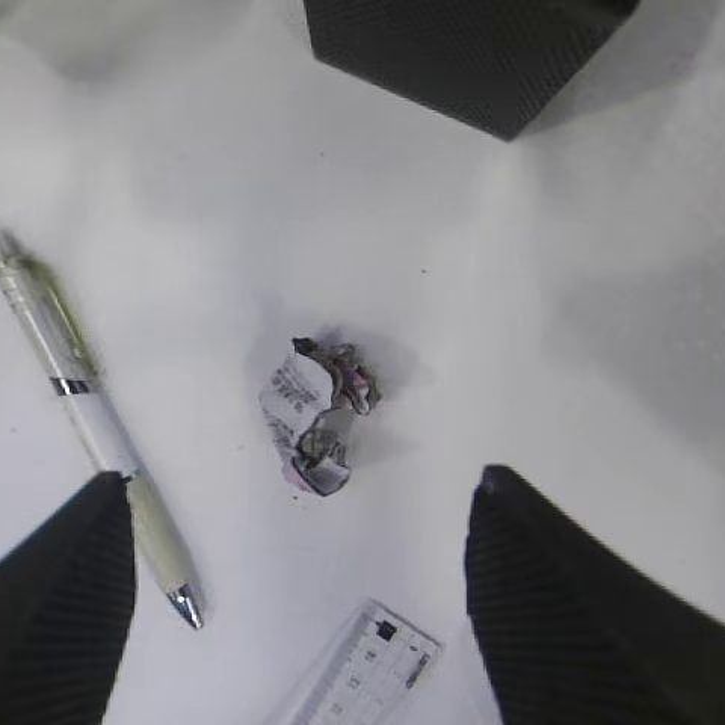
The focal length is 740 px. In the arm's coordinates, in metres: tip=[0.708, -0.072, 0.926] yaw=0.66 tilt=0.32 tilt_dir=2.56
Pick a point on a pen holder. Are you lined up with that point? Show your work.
Pen holder: pixel (465, 53)
Going straight down, the gripper lands at: (324, 377)
Gap right in the image ~ 0.036 m
Gap up in the image ~ 0.086 m
Image right, in the arm's axes = (cos(yaw), sin(yaw)) = (cos(0.66), sin(0.66)) = (0.790, 0.613)
Image up, in the arm's axes = (-sin(yaw), cos(yaw)) = (-0.613, 0.790)
Move = gap right * image right + gap up * image up = 0.036 * (0.790, 0.613) + 0.086 * (-0.613, 0.790) = (-0.024, 0.090) m
Target = tip + move = (0.708, -0.072) + (-0.024, 0.090) = (0.684, 0.018) m
Length of the move = sqrt((-0.024)**2 + 0.090**2) = 0.093 m
Lined up (within 0.02 m)? 0.093 >= 0.02, so no
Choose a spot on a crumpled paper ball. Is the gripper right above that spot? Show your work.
Crumpled paper ball: pixel (320, 411)
Going straight down, the gripper lands at: (324, 377)
Gap right in the image ~ 0.000 m
Gap up in the image ~ -0.010 m
Image right, in the arm's axes = (cos(yaw), sin(yaw)) = (cos(0.66), sin(0.66)) = (0.790, 0.613)
Image up, in the arm's axes = (-sin(yaw), cos(yaw)) = (-0.613, 0.790)
Move = gap right * image right + gap up * image up = 0.000 * (0.790, 0.613) + (-0.010) * (-0.613, 0.790) = (0.006, -0.008) m
Target = tip + move = (0.708, -0.072) + (0.006, -0.008) = (0.714, -0.080) m
Length of the move = sqrt(0.006**2 + (-0.008)**2) = 0.010 m
Lined up (within 0.02 m)? 0.010 < 0.02, so yes
